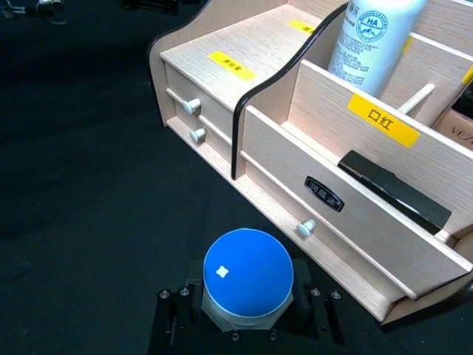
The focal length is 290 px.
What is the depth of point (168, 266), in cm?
22.7
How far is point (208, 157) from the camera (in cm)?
28.9
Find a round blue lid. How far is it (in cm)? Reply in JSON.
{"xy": [248, 274], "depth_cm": 17.2}
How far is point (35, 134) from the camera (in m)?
0.31
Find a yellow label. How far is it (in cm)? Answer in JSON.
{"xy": [393, 127], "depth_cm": 18.9}
